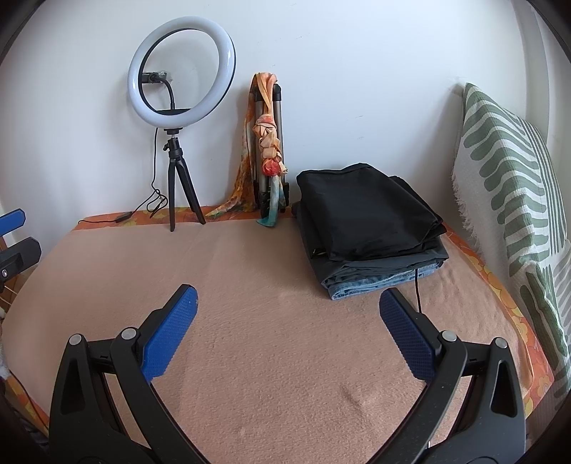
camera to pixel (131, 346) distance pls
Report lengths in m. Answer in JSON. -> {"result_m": 0.056}
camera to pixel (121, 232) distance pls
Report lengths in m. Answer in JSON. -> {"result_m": 0.480}
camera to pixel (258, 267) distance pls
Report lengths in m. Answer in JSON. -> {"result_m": 0.381}
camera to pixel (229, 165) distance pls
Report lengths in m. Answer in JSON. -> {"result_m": 0.541}
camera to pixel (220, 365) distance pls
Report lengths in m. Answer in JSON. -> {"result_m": 0.223}
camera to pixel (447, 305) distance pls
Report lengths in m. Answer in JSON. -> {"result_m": 0.283}
